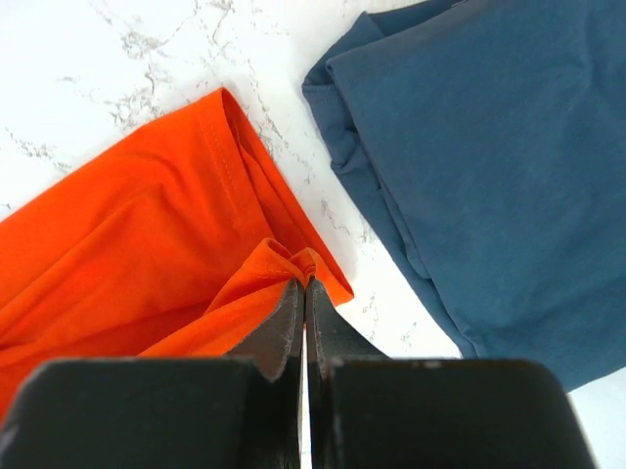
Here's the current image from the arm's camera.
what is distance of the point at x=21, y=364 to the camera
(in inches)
10.6
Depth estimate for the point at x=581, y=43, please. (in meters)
0.221
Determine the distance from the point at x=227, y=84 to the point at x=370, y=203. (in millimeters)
127
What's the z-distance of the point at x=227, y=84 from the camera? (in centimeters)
26.1
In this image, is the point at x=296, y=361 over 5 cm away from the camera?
yes
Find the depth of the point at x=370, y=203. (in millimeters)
254
